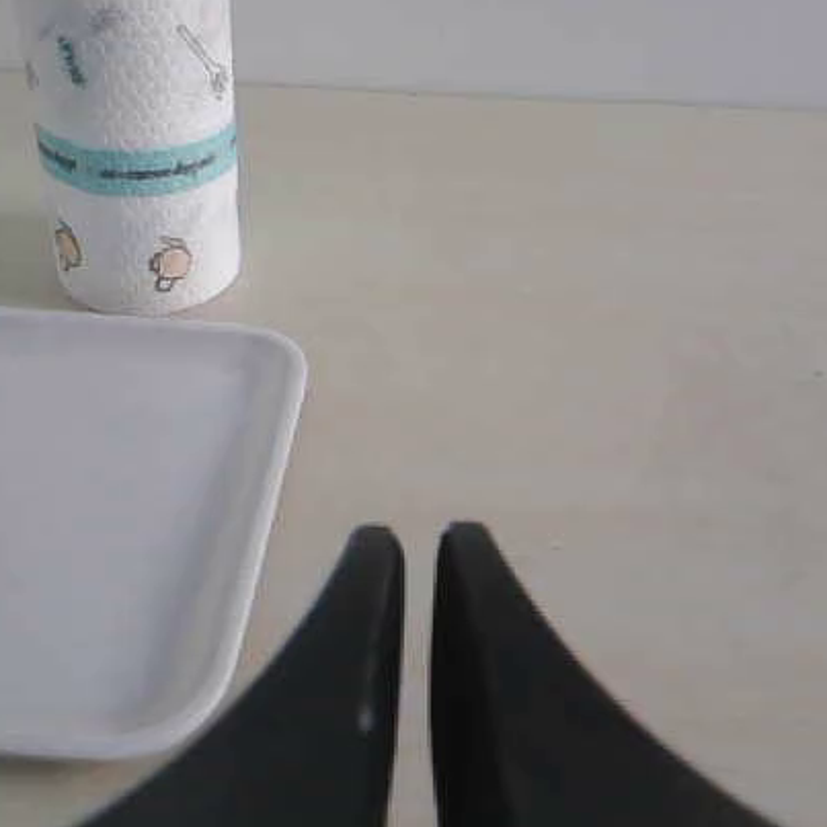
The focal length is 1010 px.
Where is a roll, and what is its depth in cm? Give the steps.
Location: (130, 103)
Edges: (33, 98), (231, 89)
Apparent size = √((231 − 33)² + (98 − 89)²) = 198 px
Actual size ≈ 7.7 cm
Distance = focal length × actual size ÷ apparent size = 1010 × 7.7 ÷ 198 = 39.3 cm
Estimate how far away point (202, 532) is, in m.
0.346
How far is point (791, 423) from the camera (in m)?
0.407
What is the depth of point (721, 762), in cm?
28.5
